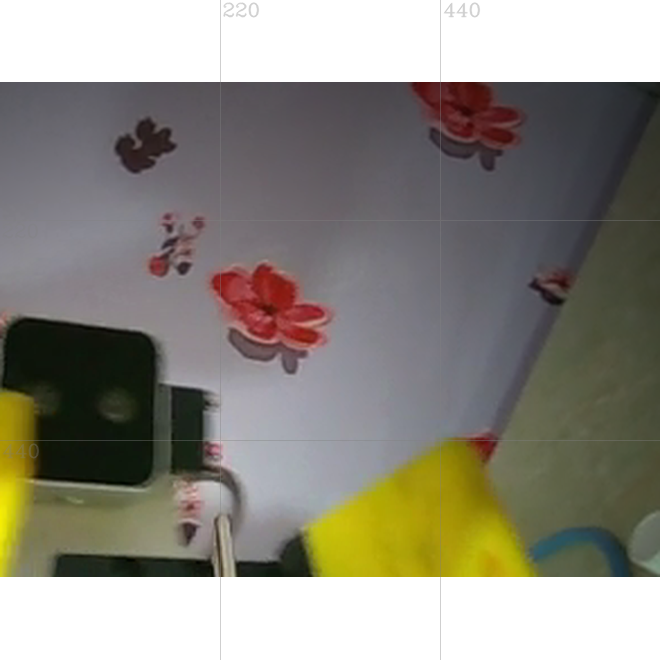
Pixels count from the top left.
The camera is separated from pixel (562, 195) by 882mm.
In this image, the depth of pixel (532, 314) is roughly 861mm.
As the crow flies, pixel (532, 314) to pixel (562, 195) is 122mm.
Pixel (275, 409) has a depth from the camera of 800mm.
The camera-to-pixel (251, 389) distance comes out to 798mm.
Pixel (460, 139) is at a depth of 871mm.
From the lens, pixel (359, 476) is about 805mm away.
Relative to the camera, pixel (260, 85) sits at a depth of 841mm.
